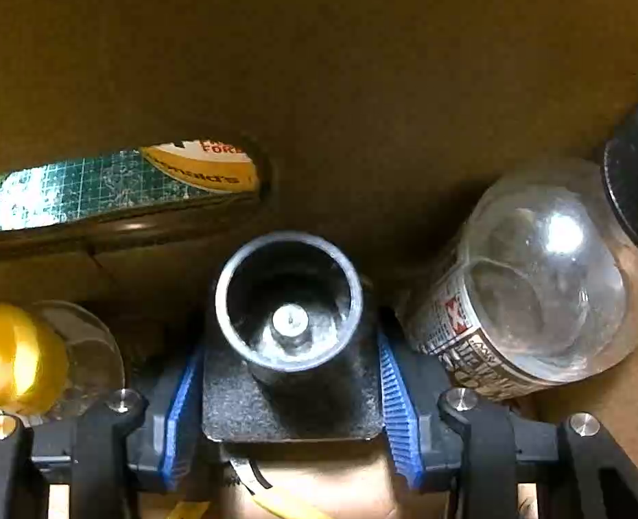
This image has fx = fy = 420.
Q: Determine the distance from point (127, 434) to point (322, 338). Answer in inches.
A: Roughly 1.7 inches.
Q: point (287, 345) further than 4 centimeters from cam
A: Yes
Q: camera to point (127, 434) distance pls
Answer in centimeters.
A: The camera is 6.7 centimeters from point (127, 434).
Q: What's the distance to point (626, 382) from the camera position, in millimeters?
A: It's roughly 88 millimeters from the lens.
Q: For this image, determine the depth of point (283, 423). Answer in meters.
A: Around 0.092 meters.
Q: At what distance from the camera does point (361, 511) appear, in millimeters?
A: Point (361, 511) sits about 115 millimeters away.
